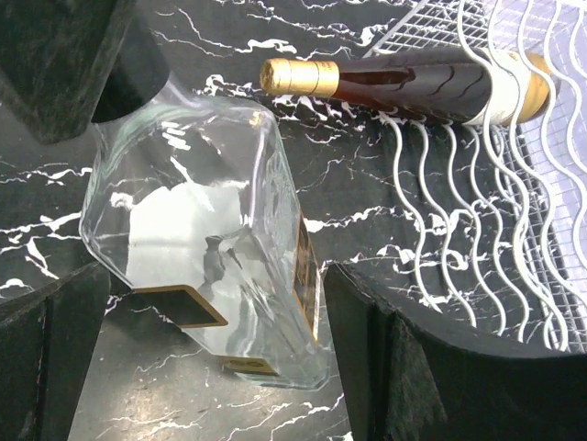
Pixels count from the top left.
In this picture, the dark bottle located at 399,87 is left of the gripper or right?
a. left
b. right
b
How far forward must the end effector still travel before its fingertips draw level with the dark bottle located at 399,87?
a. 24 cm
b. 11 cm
a
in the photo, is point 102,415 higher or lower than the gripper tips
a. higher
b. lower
b
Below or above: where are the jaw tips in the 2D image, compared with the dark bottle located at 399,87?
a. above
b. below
b
